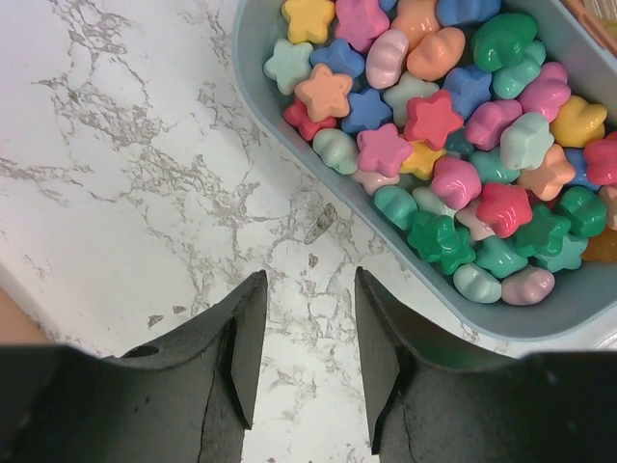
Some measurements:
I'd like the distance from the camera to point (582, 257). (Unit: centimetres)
17.2
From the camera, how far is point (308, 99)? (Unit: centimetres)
15.8
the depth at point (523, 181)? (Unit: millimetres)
167
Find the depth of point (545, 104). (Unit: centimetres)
15.1
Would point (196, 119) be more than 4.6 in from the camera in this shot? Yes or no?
yes
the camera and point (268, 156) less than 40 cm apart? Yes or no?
yes
